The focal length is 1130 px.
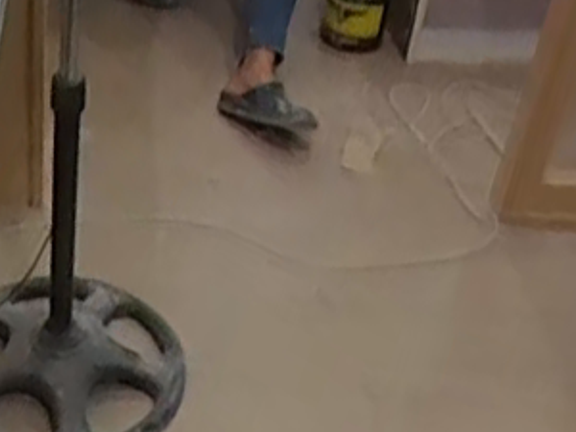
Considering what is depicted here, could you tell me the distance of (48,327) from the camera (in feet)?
5.926

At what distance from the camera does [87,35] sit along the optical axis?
2.227 m

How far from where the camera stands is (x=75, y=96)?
4.871ft

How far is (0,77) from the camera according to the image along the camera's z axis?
1.865 metres

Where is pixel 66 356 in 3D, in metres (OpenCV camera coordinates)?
(-0.354, 0.223, 1.794)

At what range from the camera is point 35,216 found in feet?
6.707

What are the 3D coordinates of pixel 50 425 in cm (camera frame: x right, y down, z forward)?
(-36.5, 32.1, 173.6)

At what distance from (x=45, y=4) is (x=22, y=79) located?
20.6 cm

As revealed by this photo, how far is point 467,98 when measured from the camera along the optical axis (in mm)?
2663

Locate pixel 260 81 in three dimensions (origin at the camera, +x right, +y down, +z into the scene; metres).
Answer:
(-0.059, -0.282, 2.354)

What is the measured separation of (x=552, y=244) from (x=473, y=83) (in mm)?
478

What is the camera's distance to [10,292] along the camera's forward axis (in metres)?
1.872

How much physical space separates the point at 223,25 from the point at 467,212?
2.160 feet

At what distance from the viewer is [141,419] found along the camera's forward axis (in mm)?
1773

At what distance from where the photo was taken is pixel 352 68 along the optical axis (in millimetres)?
2531
